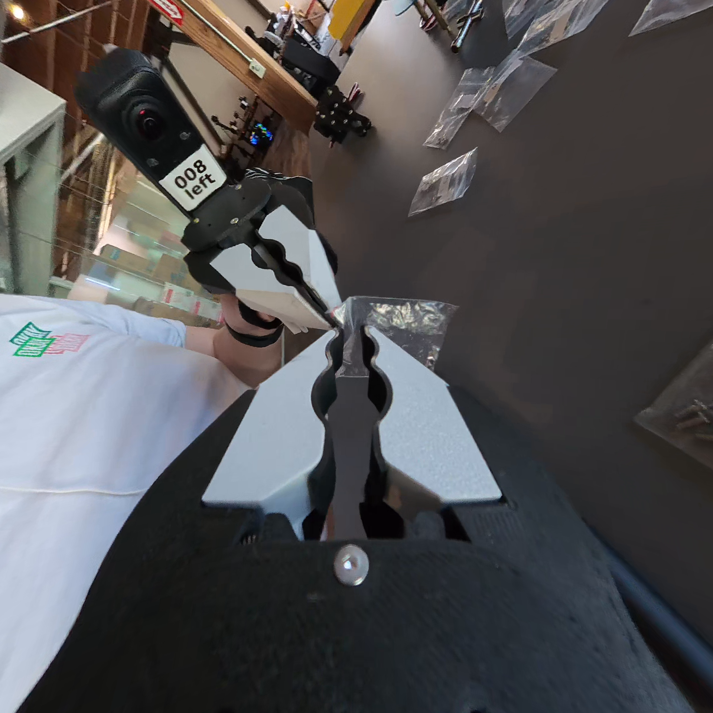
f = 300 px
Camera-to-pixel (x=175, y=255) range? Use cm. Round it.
about 294 cm
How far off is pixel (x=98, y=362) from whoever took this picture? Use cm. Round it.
about 26 cm
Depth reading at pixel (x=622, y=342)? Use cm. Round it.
about 13 cm
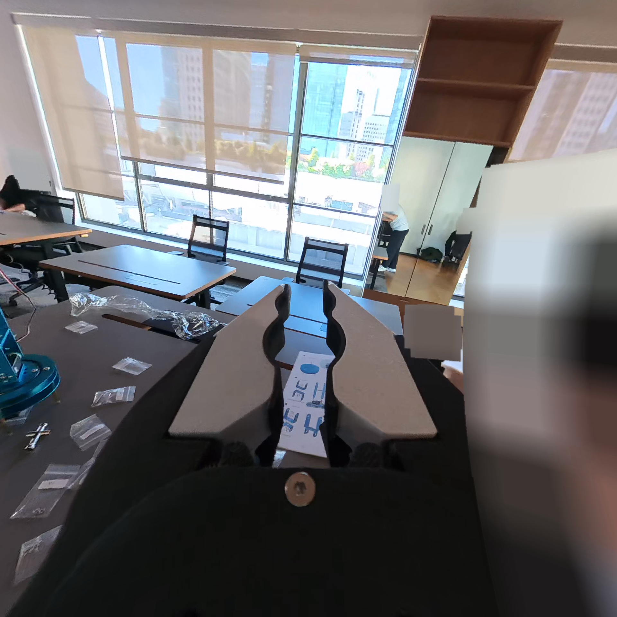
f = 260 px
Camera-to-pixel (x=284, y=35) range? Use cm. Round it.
about 259 cm
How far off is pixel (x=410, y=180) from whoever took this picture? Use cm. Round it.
about 255 cm
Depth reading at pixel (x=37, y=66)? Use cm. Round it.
about 342 cm
